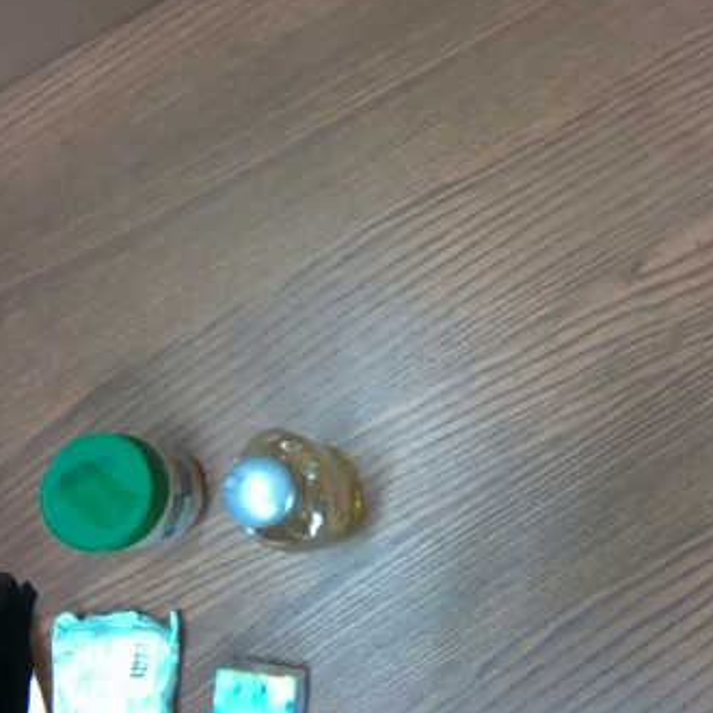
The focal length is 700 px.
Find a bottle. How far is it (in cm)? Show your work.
Pixel: (119, 489)
Opposite edges: (42, 491), (202, 491)
Apparent span = 202 - 42 = 160 px
True span ≈ 9.3 cm
Distance from the camera = focal length * true span / apparent span = 700 * 9.3 / 160 = 40.7 cm
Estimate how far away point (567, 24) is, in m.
0.515
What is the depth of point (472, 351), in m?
0.472
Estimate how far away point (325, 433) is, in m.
0.469
